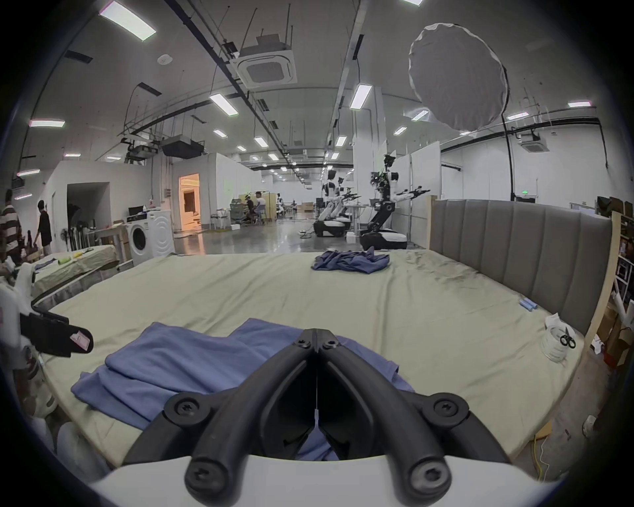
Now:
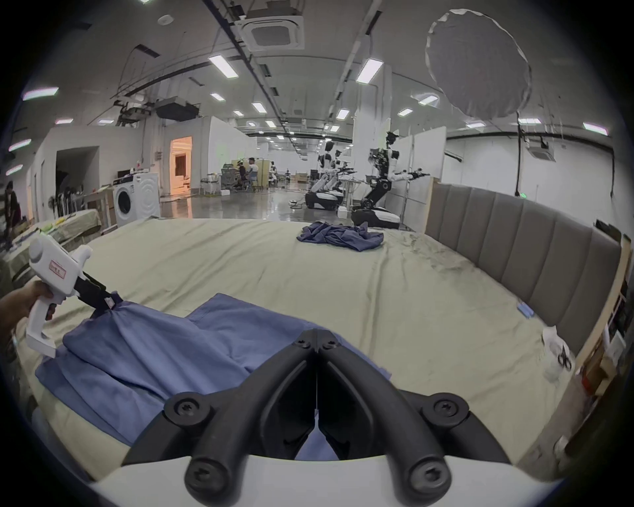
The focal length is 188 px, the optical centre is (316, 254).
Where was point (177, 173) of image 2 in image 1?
[187, 209]
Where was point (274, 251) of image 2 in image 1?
[293, 280]
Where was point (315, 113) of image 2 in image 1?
[315, 142]
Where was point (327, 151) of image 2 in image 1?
[330, 179]
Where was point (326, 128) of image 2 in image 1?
[326, 156]
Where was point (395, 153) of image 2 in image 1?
[395, 175]
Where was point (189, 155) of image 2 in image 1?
[197, 191]
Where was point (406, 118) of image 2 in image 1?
[402, 136]
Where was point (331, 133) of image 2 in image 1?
[332, 160]
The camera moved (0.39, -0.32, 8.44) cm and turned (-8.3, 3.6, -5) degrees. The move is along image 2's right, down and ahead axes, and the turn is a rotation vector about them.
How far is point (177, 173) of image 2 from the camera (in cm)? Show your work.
Same point in image 1: (187, 209)
Lens distortion: too large to triangulate
Estimated depth ~ 562.7 cm
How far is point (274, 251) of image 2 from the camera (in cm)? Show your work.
Same point in image 1: (293, 280)
Lens distortion: small
Corrected for the turn = (293, 280) rotated by (8.3, -3.6, 5) degrees = (280, 250)
Shift in x = 280 - 274 = 6 px, too small to triangulate
Estimated depth ~ 61.3 cm
